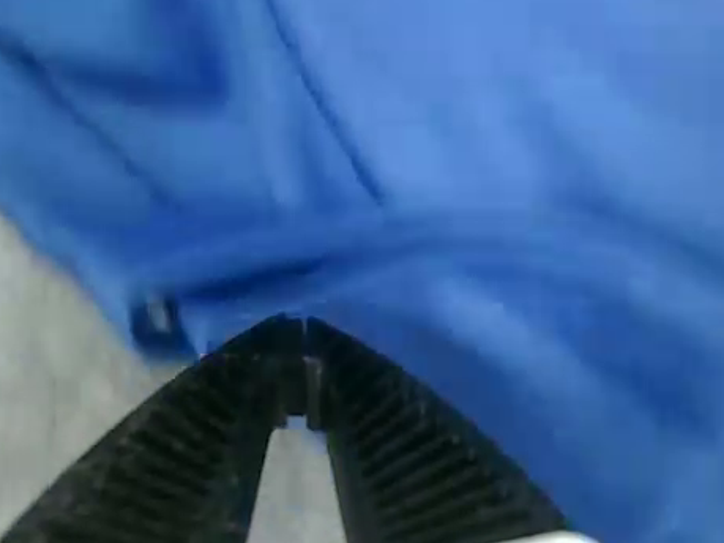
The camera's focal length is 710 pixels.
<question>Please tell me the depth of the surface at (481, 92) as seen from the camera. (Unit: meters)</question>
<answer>Somewhere near 0.136 m.</answer>
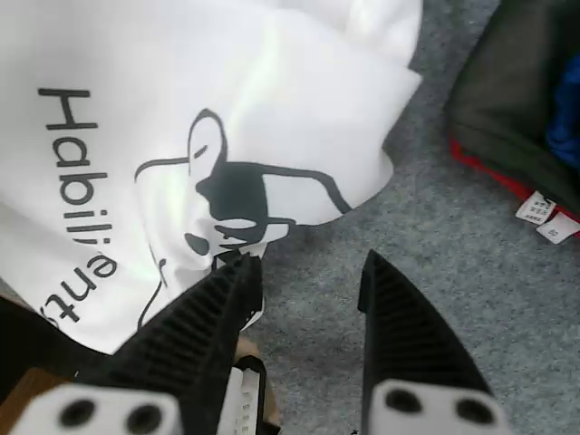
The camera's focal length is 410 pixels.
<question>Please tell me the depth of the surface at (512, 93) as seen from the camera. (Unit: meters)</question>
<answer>Somewhere near 0.146 m.</answer>
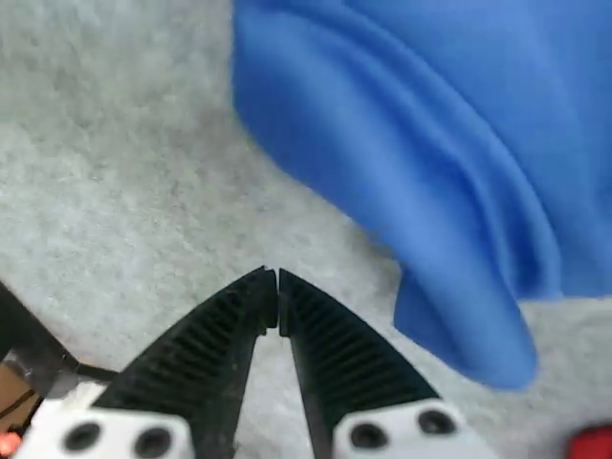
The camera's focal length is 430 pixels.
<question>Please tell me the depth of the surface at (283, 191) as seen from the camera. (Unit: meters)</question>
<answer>Somewhere near 0.147 m.</answer>
